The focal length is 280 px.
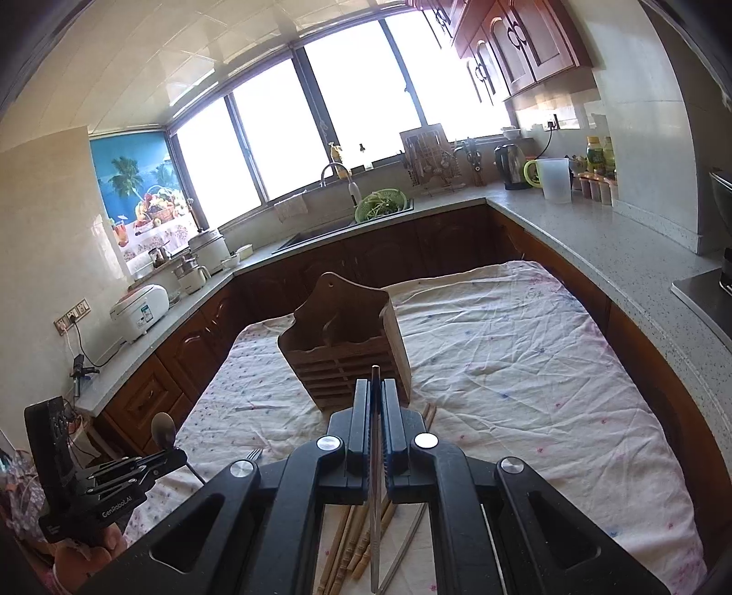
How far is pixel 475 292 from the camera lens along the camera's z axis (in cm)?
55.6

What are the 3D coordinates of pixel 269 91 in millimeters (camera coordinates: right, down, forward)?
(-784, -1702, 1551)

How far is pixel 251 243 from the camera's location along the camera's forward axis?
6.512 feet

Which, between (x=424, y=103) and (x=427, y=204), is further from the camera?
(x=424, y=103)

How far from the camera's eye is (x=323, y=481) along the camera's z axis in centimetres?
6.5

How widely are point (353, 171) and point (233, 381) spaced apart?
1.591m

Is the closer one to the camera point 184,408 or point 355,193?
point 184,408

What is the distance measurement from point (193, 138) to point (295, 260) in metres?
1.732

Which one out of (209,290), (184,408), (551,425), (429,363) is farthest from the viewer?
(209,290)

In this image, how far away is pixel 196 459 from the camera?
1.221 feet

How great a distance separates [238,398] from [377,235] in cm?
101.2

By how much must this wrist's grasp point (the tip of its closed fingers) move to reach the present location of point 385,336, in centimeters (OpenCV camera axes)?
(1.5, -1.1, 19.3)

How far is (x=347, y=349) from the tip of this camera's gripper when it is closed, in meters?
0.214

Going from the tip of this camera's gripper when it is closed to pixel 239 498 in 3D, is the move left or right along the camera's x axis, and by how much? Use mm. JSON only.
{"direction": "left", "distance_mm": 32}

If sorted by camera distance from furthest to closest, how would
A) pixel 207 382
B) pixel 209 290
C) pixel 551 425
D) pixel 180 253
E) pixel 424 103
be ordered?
pixel 180 253, pixel 424 103, pixel 209 290, pixel 207 382, pixel 551 425

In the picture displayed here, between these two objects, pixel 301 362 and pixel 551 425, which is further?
pixel 301 362

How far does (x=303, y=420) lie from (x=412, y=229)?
1.068 meters

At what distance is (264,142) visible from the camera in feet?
5.821

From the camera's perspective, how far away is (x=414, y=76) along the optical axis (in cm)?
141.1

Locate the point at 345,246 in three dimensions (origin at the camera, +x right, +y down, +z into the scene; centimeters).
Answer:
(-12.9, -33.1, 135.2)

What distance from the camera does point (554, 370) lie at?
321 millimetres

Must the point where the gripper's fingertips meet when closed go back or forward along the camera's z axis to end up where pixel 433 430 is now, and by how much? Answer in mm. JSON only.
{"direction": "forward", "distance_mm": 192}

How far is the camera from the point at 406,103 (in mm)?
1526

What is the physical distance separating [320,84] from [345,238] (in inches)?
52.03

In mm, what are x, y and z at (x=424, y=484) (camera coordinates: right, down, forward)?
(14, 45, 64)

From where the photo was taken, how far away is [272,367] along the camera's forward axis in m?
0.561

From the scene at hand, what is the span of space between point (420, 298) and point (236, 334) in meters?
1.234
